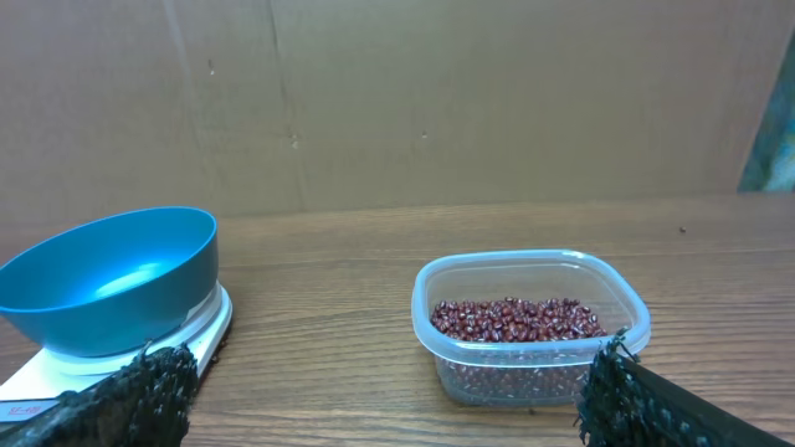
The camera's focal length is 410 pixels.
Suppose the image is mirrored across its horizontal midline. Is the blue bowl located at [78, 316] then right or left of centre? -> left
Which half of the photo, left or right, would you crop off to get rid of the part of the blue bowl located at [78, 316]? -> left
Does the white scale located at [56, 373] appear somewhere other than right of the photo's centre? -> yes
